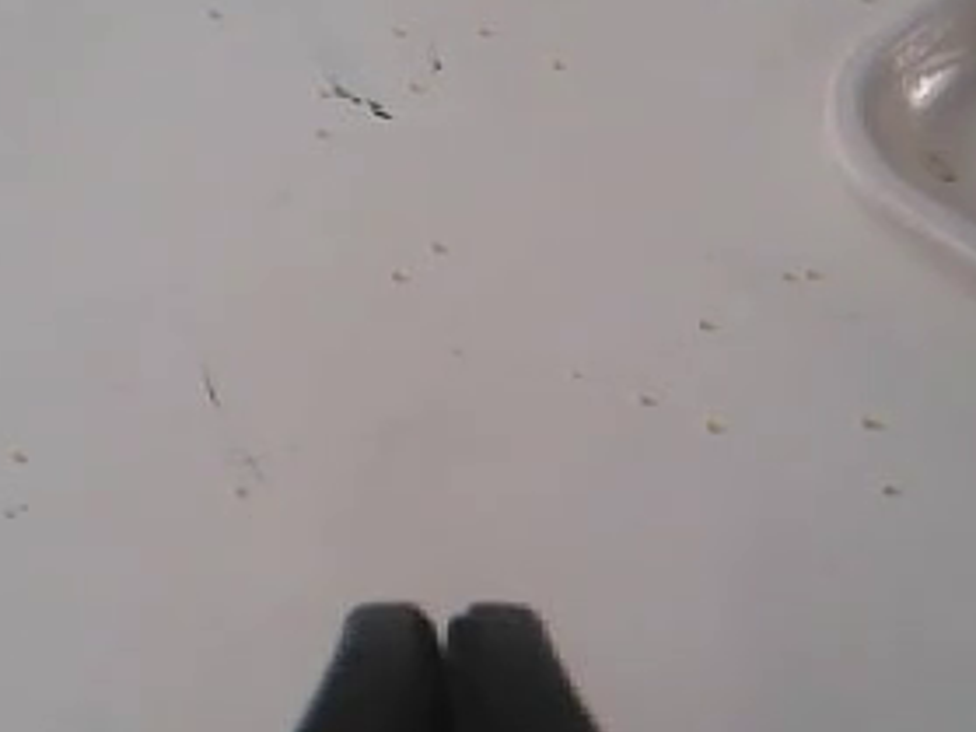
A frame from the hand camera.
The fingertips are 10 centimeters off the table.
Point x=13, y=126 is 0 centimeters above the table.
